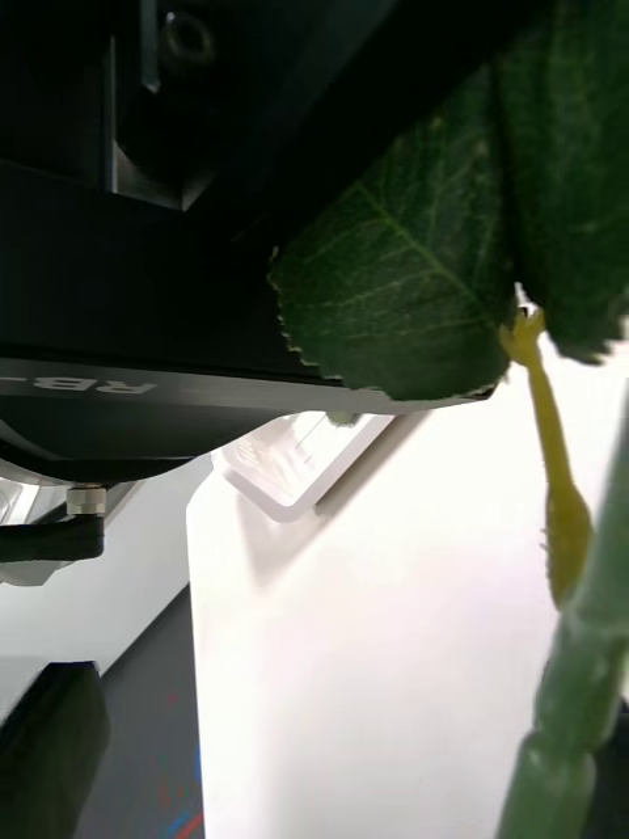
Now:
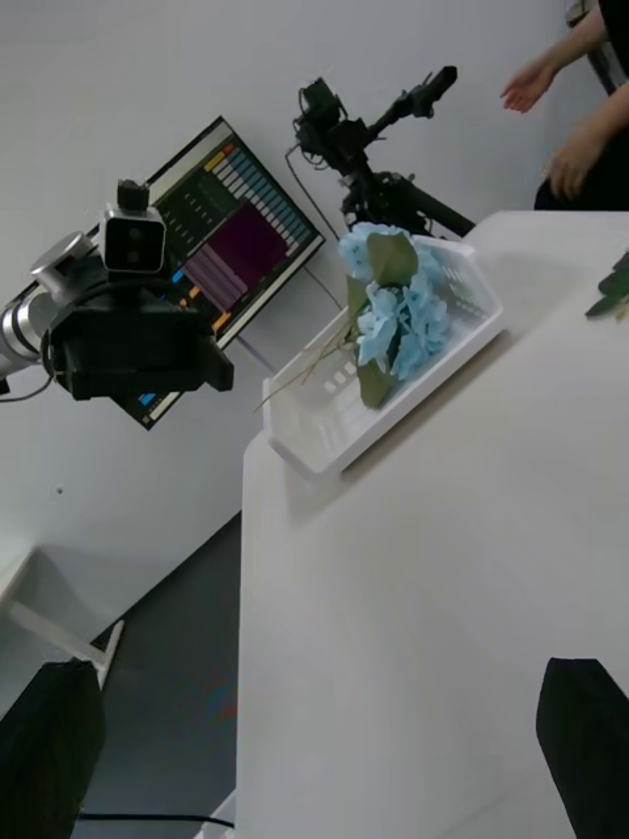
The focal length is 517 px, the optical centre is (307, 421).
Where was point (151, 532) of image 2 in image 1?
[83, 625]
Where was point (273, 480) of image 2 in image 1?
[226, 532]
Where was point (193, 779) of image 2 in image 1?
out of view
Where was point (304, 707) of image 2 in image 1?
out of view
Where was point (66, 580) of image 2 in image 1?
out of view
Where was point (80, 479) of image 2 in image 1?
out of view
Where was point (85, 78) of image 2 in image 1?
out of view
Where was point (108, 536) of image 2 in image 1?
[31, 636]
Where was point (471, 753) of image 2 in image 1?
out of view
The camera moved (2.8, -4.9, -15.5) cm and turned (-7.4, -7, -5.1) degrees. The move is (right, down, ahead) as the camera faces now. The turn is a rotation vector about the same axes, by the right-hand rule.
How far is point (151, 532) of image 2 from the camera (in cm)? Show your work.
Same point in image 1: (83, 625)
Lens distortion: small
Corrected for the turn = (83, 625) rotated by (7.4, 7, 5.1) degrees = (149, 528)
Disparity in y = 528 − 532 = -4 px, too small to triangulate
Depth by eye ≈ 286.2 cm
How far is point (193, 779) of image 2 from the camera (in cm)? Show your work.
Same point in image 1: out of view, so can't triangulate
Depth by eye ≈ 169.3 cm
